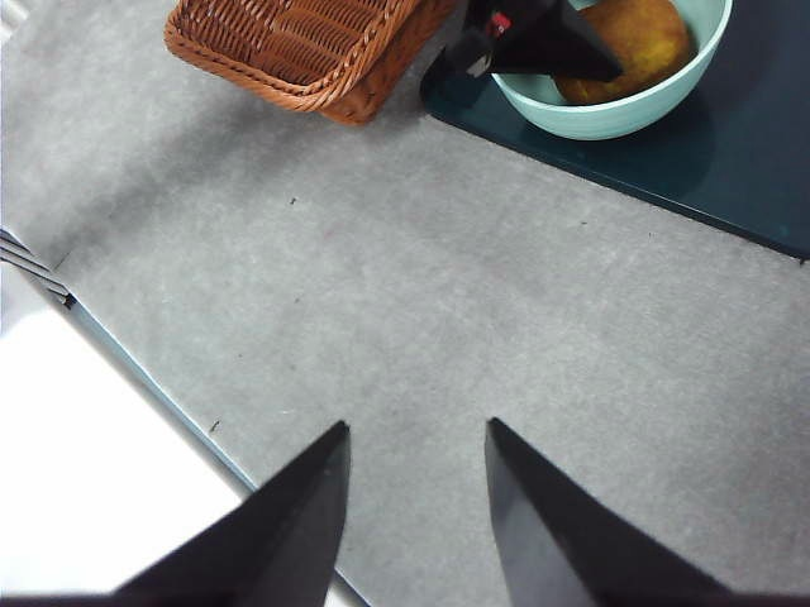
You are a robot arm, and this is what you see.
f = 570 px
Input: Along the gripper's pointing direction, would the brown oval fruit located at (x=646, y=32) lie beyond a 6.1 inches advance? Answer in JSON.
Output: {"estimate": true}
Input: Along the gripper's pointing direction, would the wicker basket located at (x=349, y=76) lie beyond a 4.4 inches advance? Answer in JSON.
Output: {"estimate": true}
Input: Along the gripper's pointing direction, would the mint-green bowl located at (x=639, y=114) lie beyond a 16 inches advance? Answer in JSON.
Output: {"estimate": false}
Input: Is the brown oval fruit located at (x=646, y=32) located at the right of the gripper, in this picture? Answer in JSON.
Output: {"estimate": true}
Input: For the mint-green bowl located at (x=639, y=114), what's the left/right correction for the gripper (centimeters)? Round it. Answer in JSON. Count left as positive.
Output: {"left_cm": -11}
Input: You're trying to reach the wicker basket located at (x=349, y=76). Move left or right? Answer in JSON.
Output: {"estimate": "left"}
